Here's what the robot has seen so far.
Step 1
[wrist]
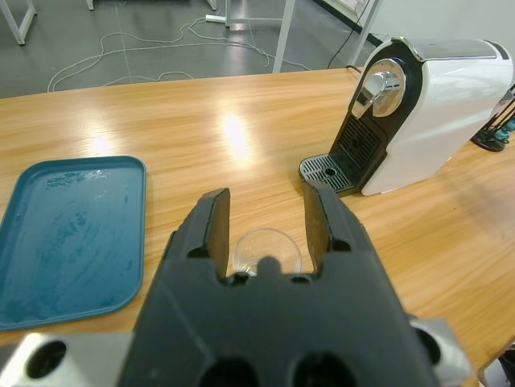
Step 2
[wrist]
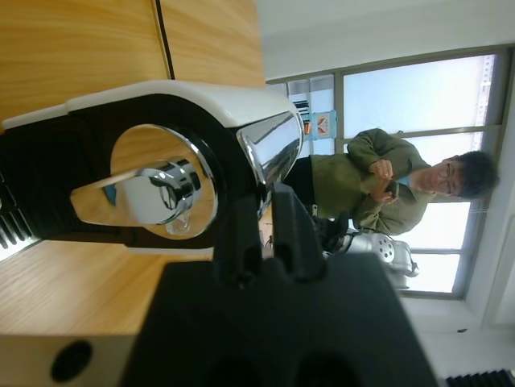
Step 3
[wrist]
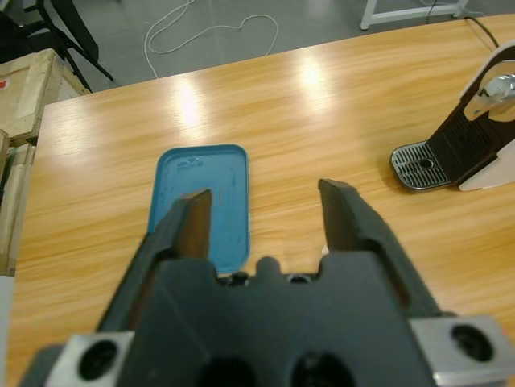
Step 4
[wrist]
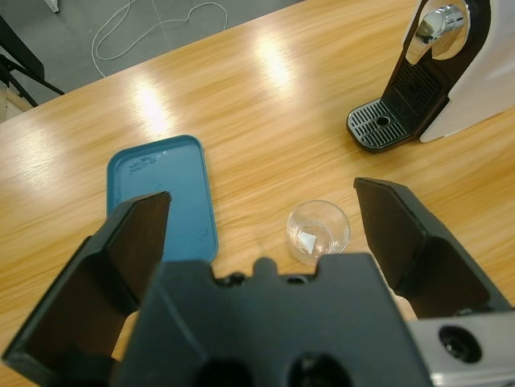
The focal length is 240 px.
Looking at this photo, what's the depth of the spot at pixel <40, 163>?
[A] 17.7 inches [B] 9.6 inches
[A] 17.7 inches
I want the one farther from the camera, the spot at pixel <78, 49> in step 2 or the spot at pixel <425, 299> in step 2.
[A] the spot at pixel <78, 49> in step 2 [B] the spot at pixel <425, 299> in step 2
[B] the spot at pixel <425, 299> in step 2
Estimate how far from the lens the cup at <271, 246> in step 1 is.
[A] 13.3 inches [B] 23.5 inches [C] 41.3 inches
[A] 13.3 inches
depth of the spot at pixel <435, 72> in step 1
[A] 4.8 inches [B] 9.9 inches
[B] 9.9 inches
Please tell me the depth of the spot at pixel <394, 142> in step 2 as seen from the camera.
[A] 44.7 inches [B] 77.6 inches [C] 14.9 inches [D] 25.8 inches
[A] 44.7 inches
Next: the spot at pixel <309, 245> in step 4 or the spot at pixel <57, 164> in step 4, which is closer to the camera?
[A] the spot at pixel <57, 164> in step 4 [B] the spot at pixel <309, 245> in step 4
[B] the spot at pixel <309, 245> in step 4
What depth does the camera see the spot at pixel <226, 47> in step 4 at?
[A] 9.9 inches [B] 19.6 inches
[B] 19.6 inches
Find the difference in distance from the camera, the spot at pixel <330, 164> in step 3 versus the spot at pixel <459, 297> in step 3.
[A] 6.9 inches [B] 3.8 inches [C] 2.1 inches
[B] 3.8 inches
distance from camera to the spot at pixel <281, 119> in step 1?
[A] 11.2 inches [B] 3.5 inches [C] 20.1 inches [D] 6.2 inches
[C] 20.1 inches
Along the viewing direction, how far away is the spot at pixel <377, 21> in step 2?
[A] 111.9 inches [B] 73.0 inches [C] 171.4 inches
[B] 73.0 inches
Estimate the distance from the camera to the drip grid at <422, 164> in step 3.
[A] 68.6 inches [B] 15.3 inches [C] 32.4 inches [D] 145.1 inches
[B] 15.3 inches
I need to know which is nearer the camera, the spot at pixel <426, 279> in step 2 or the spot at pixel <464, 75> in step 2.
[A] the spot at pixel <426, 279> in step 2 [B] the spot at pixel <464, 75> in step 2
[B] the spot at pixel <464, 75> in step 2
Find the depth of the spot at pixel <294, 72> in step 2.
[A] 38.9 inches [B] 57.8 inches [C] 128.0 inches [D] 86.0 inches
[D] 86.0 inches
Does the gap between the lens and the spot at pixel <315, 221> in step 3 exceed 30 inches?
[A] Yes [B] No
[B] No
